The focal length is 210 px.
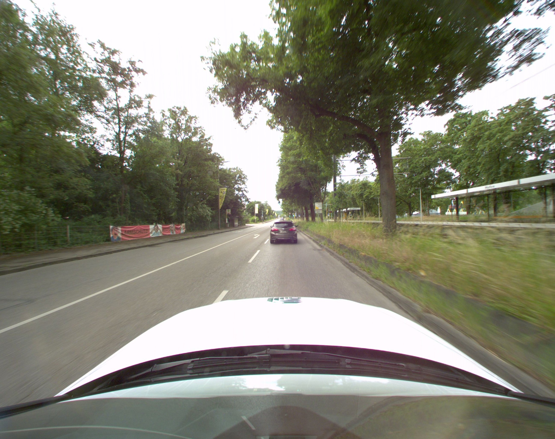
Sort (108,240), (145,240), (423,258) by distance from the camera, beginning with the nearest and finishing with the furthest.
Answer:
(423,258) → (108,240) → (145,240)

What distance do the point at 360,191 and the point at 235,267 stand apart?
45.4 m

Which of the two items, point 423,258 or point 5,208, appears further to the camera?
point 5,208

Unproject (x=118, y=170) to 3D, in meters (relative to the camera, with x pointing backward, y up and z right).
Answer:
(-17.60, 4.03, -13.79)

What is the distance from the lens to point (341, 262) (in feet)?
23.4

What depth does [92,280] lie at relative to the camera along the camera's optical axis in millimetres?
5478

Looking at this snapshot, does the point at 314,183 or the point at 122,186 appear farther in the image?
the point at 314,183

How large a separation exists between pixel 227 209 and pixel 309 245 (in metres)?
37.4

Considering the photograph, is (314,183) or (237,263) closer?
(237,263)

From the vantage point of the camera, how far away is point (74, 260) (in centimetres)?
835

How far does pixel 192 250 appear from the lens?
10655mm

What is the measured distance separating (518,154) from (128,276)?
25.9m

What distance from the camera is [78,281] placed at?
5.49m

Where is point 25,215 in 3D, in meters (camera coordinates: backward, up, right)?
(-9.43, 0.10, -11.63)

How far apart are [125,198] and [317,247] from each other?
14.8 meters

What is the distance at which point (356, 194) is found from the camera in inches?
1936

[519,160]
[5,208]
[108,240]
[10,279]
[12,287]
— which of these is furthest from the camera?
[519,160]

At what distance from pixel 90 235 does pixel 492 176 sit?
30.5 metres

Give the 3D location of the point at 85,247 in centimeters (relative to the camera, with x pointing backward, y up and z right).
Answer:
(-1138, -157, -1075)

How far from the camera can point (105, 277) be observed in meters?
5.66

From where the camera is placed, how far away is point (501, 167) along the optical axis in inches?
681

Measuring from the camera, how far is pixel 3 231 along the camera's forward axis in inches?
323

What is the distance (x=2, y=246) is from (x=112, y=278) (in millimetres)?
6969
